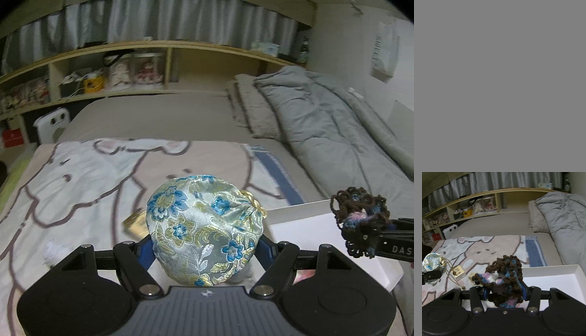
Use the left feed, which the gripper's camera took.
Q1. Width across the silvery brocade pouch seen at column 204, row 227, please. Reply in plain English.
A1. Around 8.0 cm across.

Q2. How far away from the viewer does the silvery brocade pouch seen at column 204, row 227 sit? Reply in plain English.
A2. It's 11.5 cm away.

